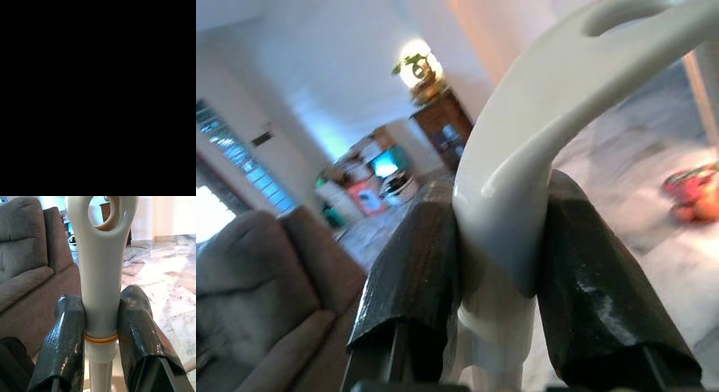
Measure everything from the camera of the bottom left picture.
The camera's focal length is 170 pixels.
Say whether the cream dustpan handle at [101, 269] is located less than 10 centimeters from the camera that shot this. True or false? True
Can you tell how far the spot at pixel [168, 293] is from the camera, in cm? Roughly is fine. 136 centimeters
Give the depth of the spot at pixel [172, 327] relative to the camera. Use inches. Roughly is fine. 42 inches
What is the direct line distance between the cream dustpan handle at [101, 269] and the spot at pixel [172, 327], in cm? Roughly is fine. 112 centimeters
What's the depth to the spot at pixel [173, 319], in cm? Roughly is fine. 112 centimeters
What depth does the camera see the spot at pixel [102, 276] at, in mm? 74 millimeters
